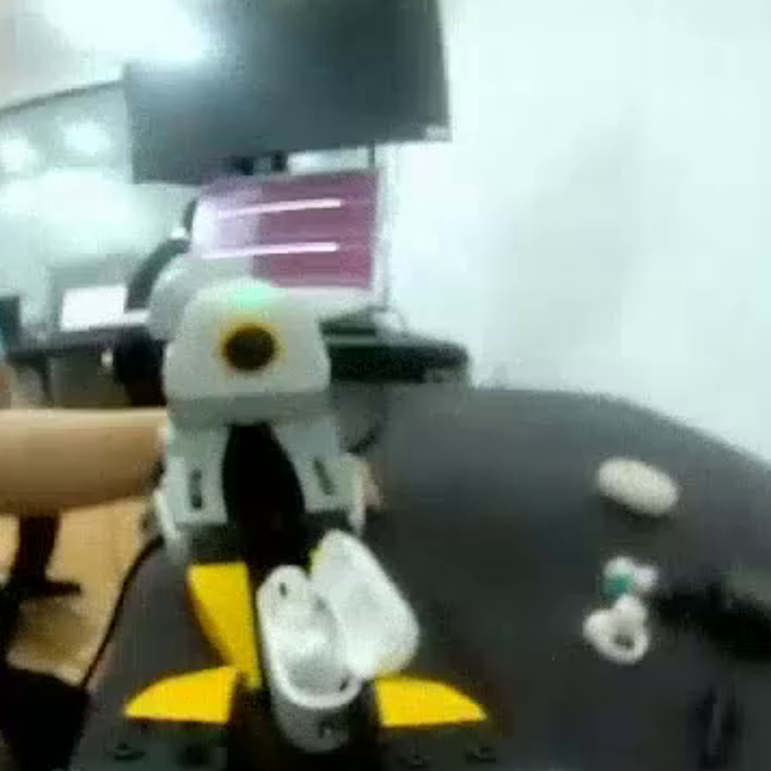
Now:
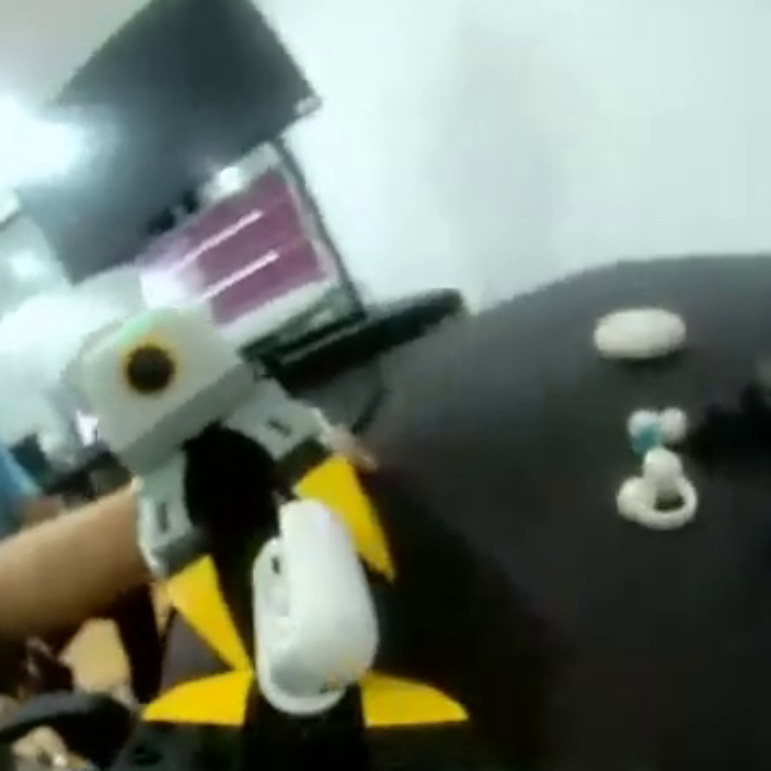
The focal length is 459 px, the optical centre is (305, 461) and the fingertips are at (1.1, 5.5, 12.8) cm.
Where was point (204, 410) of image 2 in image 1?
[270, 407]
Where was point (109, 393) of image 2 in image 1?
[200, 347]
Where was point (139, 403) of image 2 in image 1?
[222, 371]
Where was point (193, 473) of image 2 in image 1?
[230, 458]
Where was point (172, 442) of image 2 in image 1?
[224, 418]
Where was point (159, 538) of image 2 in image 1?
[189, 512]
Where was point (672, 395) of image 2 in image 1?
[648, 554]
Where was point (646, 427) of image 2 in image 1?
[623, 574]
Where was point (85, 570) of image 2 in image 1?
[65, 479]
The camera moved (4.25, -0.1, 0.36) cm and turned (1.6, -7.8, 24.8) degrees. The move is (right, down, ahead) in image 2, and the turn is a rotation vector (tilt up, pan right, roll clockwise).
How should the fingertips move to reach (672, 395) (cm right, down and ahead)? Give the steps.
Same point in image 1: (648, 554)
Lens distortion: too large to triangulate
Depth ~ 17.2 cm
Right of the camera ~ 18.2 cm
Down from the camera ~ -3.3 cm
From the fingertips = (right, down, depth) - fingertips = (18.2, -3.3, 17.2) - (1.1, 5.5, 12.8) = (17.1, -8.8, 4.4) cm
Between the fingers? no
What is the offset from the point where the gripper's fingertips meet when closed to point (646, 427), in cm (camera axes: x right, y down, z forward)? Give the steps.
Same point in image 1: (623, 574)
Lens distortion: too large to triangulate
Depth ~ 14.3 cm
Right of the camera ~ 13.3 cm
Down from the camera ~ -1.3 cm
From the fingertips = (right, down, depth) - fingertips = (13.3, -1.3, 14.3) - (1.1, 5.5, 12.8) = (12.2, -6.8, 1.5) cm
Between the fingers? no
